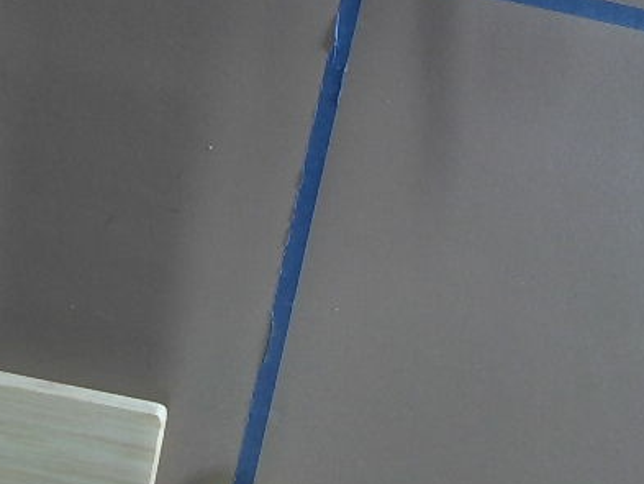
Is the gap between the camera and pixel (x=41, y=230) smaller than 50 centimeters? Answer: yes
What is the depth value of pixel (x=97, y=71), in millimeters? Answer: Roughly 363 millimeters from the viewpoint.
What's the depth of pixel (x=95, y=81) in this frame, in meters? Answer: Close to 0.364 meters.
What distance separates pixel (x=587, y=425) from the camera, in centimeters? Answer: I'd estimate 39.8 centimeters.
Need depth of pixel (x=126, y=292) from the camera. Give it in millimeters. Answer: Estimated at 379 millimeters.
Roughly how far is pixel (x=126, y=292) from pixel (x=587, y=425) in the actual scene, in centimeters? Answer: Straight line: 24.3 centimeters.
